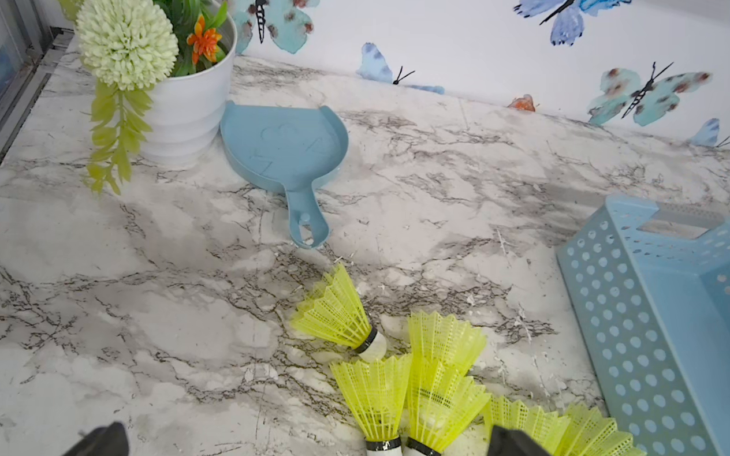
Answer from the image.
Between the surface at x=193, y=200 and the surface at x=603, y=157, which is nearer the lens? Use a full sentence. Of the surface at x=603, y=157 and the surface at x=193, y=200, nearest the camera position is the surface at x=193, y=200.
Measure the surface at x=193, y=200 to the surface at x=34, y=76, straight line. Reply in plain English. Straight-line distance, the surface at x=193, y=200 to the surface at x=34, y=76: 25.0 cm.
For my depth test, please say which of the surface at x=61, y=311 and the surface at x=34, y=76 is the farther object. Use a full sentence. In this photo, of the surface at x=61, y=311 and the surface at x=34, y=76, the more distant one is the surface at x=34, y=76.
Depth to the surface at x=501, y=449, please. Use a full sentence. In this image, the depth of the surface at x=501, y=449 is roughly 9.5 cm.
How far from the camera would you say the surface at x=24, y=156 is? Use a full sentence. From the viewpoint of this photo, the surface at x=24, y=156 is 32.7 cm away.
